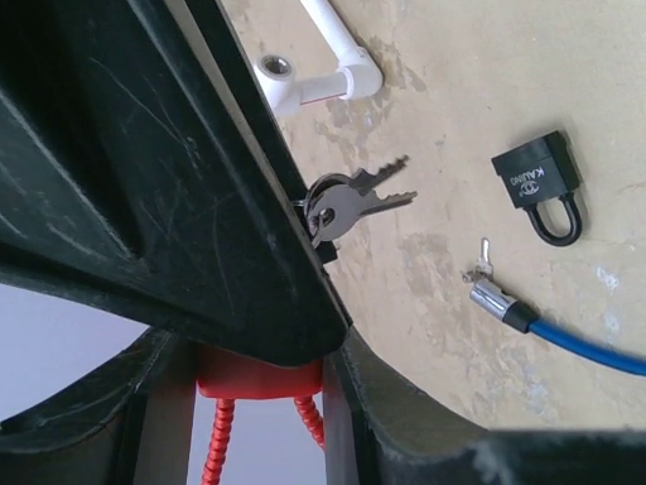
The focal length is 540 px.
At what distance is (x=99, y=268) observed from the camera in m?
0.079

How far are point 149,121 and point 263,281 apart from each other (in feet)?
0.094

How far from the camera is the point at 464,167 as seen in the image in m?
0.521

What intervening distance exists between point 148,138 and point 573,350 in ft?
1.544

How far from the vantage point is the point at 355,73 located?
548mm

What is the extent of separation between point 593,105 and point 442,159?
16.0cm

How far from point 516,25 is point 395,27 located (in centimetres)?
14.0

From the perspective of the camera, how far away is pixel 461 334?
1.945ft

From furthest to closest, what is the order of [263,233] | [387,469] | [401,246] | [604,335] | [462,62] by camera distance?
[401,246]
[462,62]
[604,335]
[263,233]
[387,469]

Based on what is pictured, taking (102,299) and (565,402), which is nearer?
(102,299)

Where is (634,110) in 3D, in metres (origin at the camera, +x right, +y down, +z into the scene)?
(0.214, -0.091, 0.382)

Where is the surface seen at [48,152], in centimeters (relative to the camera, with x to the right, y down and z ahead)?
(-3.7, -1.2, 7.0)

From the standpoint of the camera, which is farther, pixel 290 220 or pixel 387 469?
pixel 290 220

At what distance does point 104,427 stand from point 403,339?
0.631 m

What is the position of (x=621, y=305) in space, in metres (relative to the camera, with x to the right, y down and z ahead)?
(0.230, 0.048, 0.433)

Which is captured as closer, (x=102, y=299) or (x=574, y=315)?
(x=102, y=299)

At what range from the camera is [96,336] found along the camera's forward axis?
699 millimetres

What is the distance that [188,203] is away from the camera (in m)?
0.077

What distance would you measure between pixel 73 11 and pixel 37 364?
702 millimetres

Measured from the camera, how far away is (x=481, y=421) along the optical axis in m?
0.606

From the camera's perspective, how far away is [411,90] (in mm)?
547

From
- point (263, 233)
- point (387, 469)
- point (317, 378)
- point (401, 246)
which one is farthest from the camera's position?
point (401, 246)

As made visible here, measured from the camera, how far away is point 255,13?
747 millimetres
